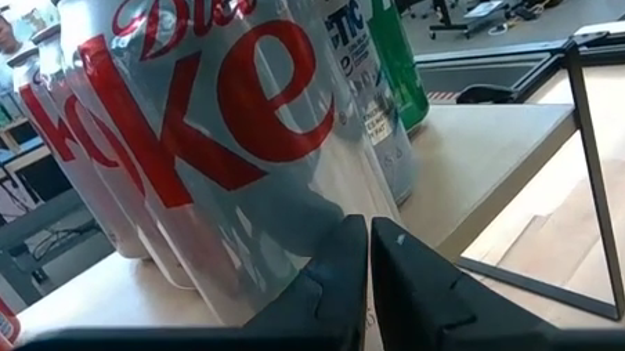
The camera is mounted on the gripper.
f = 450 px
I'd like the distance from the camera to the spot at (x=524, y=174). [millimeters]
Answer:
Maybe 192 millimeters.
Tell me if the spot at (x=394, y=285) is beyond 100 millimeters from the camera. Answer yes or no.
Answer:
no
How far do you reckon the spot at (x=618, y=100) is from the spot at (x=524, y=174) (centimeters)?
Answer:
39.5 centimeters
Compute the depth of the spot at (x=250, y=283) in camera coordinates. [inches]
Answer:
Depth: 4.8 inches.
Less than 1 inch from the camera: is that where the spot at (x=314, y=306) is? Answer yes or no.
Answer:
no
